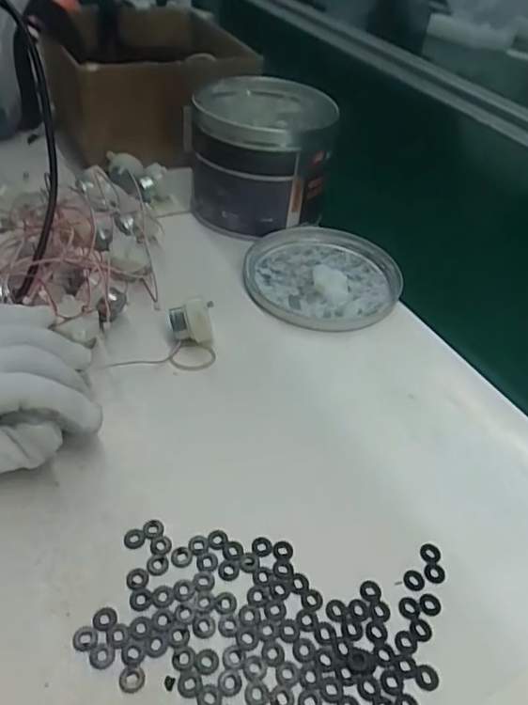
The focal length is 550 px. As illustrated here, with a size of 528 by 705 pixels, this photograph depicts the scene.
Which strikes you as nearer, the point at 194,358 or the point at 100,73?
the point at 194,358

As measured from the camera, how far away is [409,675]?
25.1 centimetres

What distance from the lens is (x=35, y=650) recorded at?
0.793ft

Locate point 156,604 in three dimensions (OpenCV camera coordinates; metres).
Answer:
(-0.051, 0.120, 0.262)

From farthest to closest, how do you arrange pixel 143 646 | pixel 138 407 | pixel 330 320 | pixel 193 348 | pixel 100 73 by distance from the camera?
1. pixel 100 73
2. pixel 330 320
3. pixel 193 348
4. pixel 138 407
5. pixel 143 646

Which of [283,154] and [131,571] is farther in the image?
[283,154]

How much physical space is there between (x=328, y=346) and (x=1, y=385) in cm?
22.2

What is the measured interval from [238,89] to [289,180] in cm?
13.1

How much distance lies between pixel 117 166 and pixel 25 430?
32.7cm

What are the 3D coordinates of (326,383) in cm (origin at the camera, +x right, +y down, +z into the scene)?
(4.3, 2.1, 38.3)

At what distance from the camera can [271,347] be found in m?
0.40

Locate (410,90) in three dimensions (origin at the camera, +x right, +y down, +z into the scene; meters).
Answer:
(0.168, -0.302, 0.636)

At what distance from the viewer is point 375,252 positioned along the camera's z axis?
0.50m

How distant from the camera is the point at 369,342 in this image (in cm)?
41.1

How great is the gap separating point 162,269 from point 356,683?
36.9 centimetres

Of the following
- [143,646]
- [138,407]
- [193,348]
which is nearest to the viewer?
[143,646]

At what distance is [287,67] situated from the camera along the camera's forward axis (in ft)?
2.09

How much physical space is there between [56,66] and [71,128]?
73mm

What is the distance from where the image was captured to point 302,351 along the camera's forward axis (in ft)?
1.31

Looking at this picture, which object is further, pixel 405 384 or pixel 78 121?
pixel 78 121

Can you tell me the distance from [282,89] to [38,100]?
24.4cm

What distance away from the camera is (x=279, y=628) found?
0.850 ft

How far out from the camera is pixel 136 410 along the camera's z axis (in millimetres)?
355
